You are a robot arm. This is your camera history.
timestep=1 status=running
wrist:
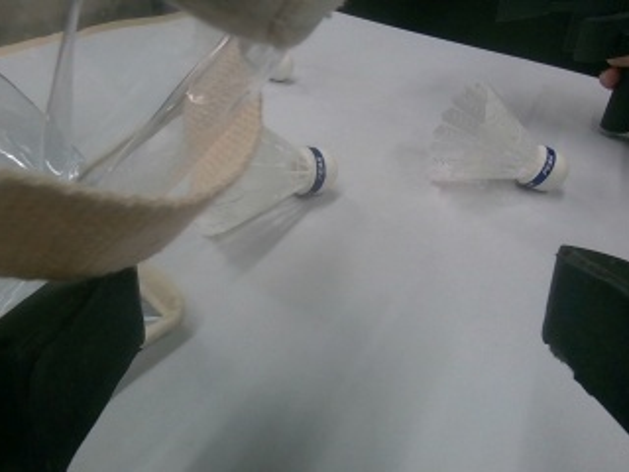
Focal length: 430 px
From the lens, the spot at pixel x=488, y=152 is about 253 mm away.
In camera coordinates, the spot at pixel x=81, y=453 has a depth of 121 mm.
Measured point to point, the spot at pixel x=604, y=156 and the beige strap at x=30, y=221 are 384 mm apart.
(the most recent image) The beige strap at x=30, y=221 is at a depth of 56 mm.
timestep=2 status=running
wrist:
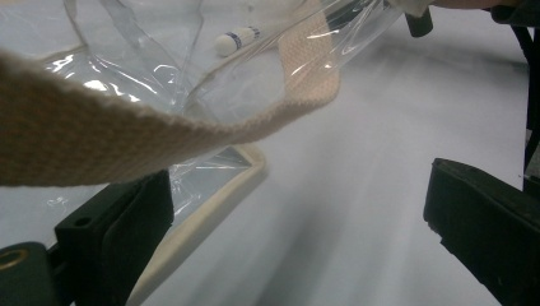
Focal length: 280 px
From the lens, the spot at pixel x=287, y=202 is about 170 mm away.
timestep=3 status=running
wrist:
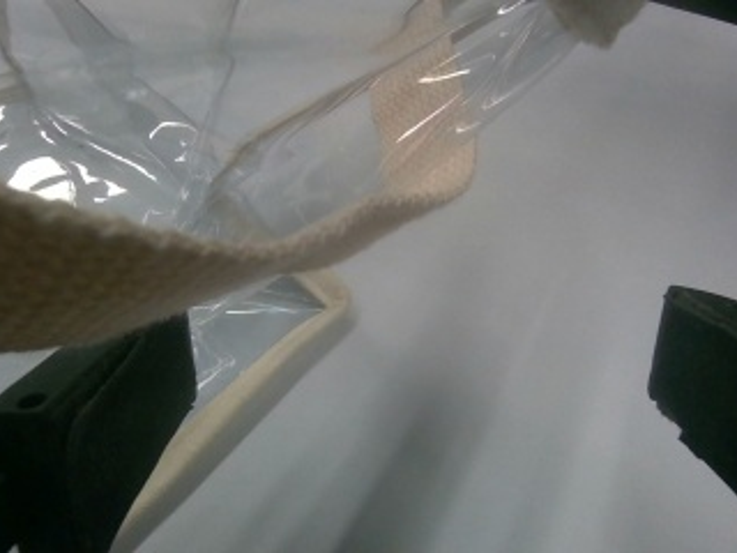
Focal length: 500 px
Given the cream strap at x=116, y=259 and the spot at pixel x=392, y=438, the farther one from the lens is the spot at pixel x=392, y=438.
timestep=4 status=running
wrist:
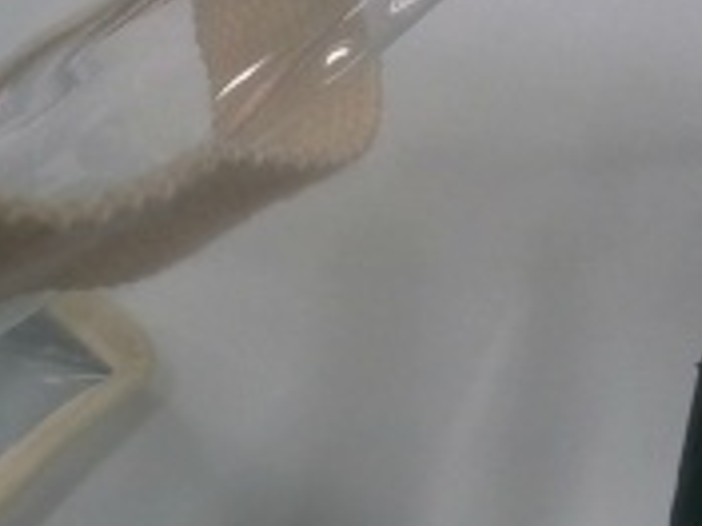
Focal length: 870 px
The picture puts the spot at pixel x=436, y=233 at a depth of 247 mm.
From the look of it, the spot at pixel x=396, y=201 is 254 mm from the camera.
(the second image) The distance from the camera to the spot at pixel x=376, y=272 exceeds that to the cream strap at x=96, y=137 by 109 mm.
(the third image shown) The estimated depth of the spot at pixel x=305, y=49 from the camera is 339 mm.
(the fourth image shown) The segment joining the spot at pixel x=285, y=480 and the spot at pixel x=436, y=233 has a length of 98 mm.
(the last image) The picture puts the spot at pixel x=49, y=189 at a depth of 219 mm.
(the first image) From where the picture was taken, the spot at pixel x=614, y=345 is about 74 mm away.
